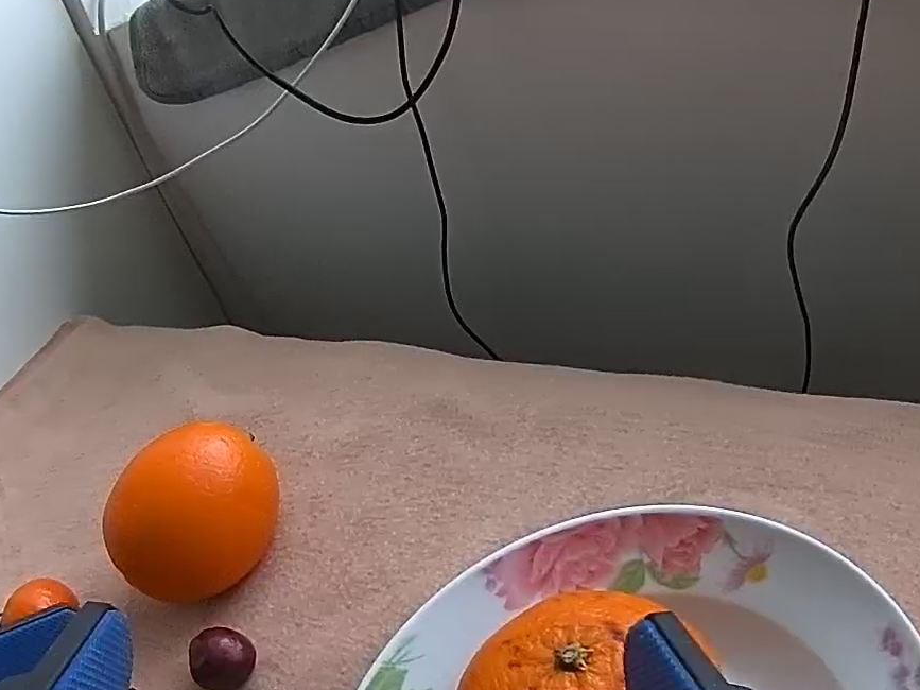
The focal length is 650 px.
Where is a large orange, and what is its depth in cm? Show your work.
Location: (195, 504)
Endpoints: (140, 450), (245, 575)
Size in pixels = sqrt((245 - 140)^2 + (575 - 450)^2) = 163 px
Physical size ≈ 6.3 cm
Depth = focal length * physical size / size in pixels = 650 * 6.3 / 163 = 25.1 cm
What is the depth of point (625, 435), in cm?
25.0
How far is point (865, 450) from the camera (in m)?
0.20
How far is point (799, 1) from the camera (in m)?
0.21
